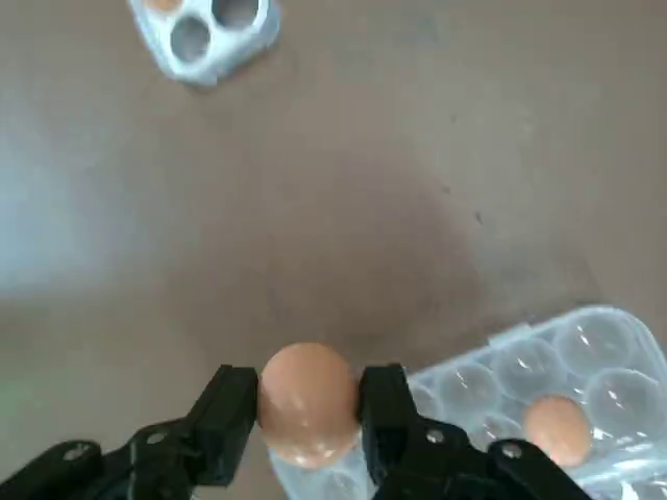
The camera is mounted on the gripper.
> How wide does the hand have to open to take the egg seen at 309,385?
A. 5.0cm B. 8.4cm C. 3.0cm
C
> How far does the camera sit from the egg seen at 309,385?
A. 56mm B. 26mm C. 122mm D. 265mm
C
